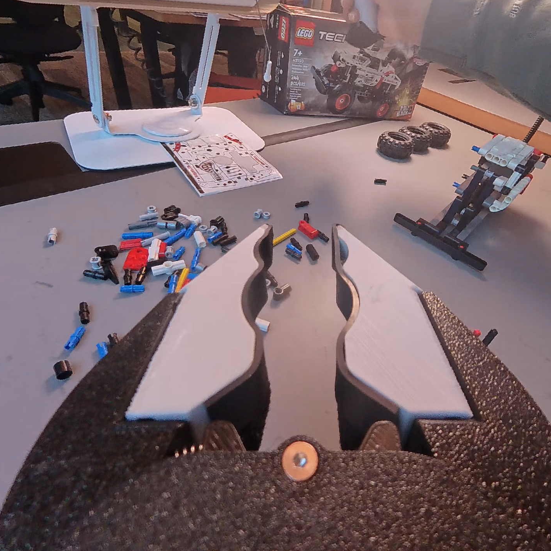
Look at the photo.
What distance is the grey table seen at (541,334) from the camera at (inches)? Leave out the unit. 9.4
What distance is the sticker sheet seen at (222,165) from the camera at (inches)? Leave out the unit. 15.1
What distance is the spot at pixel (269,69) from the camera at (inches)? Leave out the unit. 20.3
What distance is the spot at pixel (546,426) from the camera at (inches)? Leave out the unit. 2.2
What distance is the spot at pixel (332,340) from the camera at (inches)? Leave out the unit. 8.9
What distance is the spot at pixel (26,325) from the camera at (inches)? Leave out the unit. 8.7
